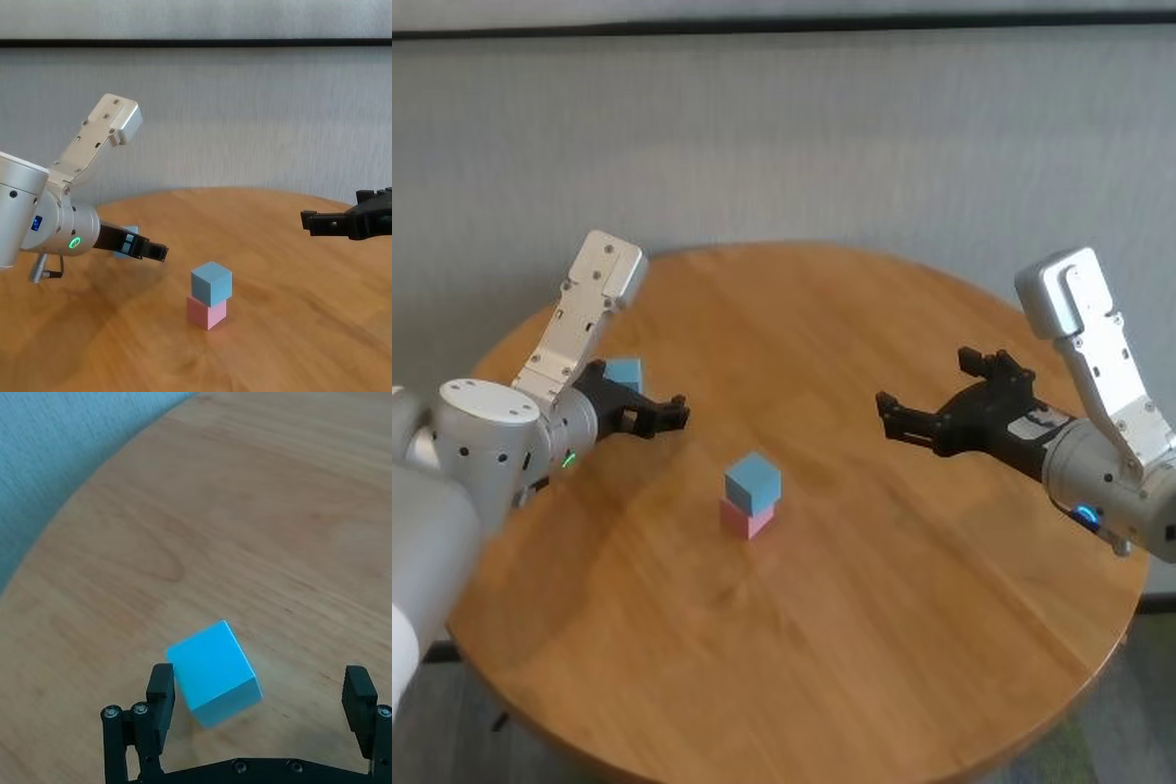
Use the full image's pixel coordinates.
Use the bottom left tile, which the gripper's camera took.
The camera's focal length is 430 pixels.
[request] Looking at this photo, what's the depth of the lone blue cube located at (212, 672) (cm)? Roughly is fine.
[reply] 18 cm or so.
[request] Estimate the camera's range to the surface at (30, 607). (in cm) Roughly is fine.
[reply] 26 cm.
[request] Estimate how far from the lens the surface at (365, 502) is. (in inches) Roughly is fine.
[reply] Its depth is about 9 in.
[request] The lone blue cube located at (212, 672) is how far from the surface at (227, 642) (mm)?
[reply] Somewhere around 14 mm.
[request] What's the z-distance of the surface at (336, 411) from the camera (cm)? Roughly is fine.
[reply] Its depth is about 29 cm.
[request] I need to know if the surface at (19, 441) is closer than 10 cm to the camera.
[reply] no
